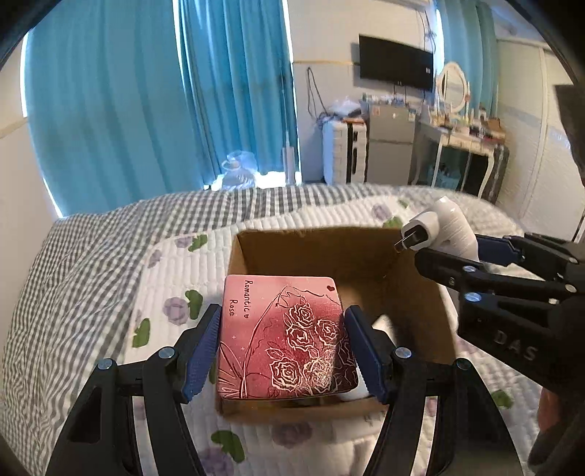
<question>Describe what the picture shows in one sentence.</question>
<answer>A black gripper holds a pink rose-printed container in front of an open brown box on a patterned cloth, with blue curtains and a wall-mounted screen in the background.</answer>
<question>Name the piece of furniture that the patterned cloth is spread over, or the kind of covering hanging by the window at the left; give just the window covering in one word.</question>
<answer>Curtain</answer>
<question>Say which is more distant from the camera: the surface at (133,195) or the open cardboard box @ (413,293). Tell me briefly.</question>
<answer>The surface at (133,195), I'd say.</answer>
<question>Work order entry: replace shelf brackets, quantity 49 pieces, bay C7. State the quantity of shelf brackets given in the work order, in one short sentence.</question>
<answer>The work order lists 49 pieces.</answer>
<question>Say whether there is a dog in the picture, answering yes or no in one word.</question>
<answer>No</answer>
